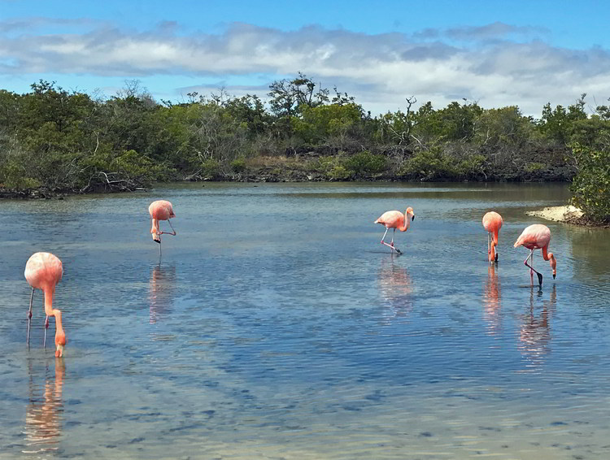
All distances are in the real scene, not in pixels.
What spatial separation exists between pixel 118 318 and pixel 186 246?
8.72 m

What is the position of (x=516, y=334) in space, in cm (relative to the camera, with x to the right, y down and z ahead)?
(242, 119, 952)

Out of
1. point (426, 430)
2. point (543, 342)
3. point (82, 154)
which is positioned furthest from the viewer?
point (82, 154)

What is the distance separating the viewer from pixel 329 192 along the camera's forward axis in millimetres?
47312

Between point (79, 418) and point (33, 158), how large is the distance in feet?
119

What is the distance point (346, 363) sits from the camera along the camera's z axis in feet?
26.8

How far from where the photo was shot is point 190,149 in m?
66.7

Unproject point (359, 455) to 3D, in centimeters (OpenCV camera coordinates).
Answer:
(37, 156, 576)

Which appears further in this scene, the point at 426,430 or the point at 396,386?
the point at 396,386

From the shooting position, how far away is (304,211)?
1232 inches

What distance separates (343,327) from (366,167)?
56.7 metres

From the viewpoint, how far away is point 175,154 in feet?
207

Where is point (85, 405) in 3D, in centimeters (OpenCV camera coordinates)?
(-180, 144, 688)

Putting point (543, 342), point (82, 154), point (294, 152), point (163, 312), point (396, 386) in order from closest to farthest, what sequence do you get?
point (396, 386)
point (543, 342)
point (163, 312)
point (82, 154)
point (294, 152)

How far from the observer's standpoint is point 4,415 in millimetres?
6582

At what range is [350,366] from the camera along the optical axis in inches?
316

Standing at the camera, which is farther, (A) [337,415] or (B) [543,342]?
(B) [543,342]

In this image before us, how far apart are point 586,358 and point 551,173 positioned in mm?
60459

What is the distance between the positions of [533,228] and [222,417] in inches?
313

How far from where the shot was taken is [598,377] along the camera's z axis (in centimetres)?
763

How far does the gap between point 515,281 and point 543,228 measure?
1.01 meters

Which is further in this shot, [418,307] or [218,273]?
[218,273]

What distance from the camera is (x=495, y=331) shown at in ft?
31.7
